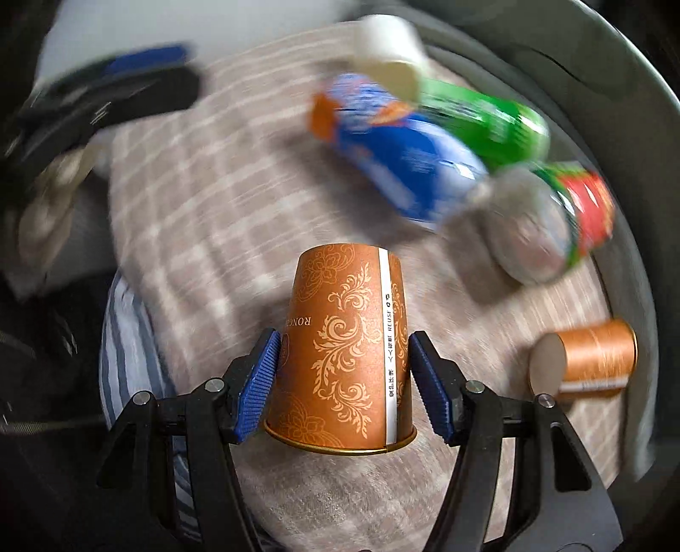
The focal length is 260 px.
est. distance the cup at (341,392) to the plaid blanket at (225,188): 17.7 cm.
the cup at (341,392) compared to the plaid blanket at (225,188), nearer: The cup.
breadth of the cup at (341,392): 5.1 cm.
